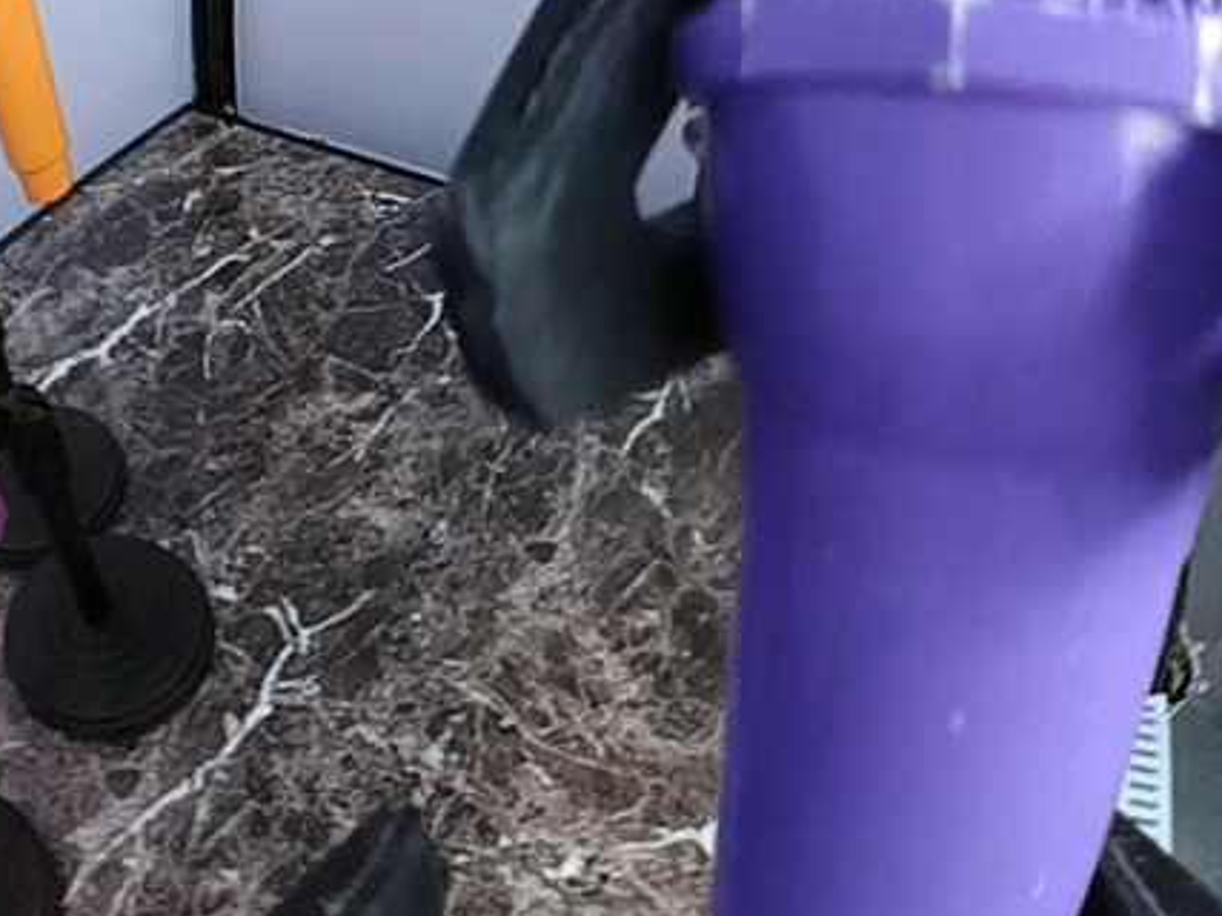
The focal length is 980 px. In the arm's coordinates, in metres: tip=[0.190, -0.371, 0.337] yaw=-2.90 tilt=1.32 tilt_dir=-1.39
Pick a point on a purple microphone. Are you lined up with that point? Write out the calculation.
Purple microphone: at (1000, 64)
Where the gripper would land if lowered vertically: (740, 859)
Offset right in the image ~ -0.005 m, after correcting for the viewing angle (in raw pixels, the point is right of the landing spot)
Offset up in the image ~ 0.006 m
Image right, in the arm's axes = (cos(yaw), sin(yaw)) = (cos(-2.90), sin(-2.90)) = (-0.971, -0.239)
Image up, in the arm's axes = (-sin(yaw), cos(yaw)) = (0.239, -0.971)
Move = offset right * image right + offset up * image up = -0.005 * (-0.971, -0.239) + 0.006 * (0.239, -0.971) = (0.006, -0.005) m
Target = tip + move = (0.190, -0.371) + (0.006, -0.005) = (0.196, -0.376) m
Distance to move = sqrt(0.006**2 + (-0.005)**2) = 0.008 m
Lined up (within 0.02 m)? 0.008 < 0.02, so yes
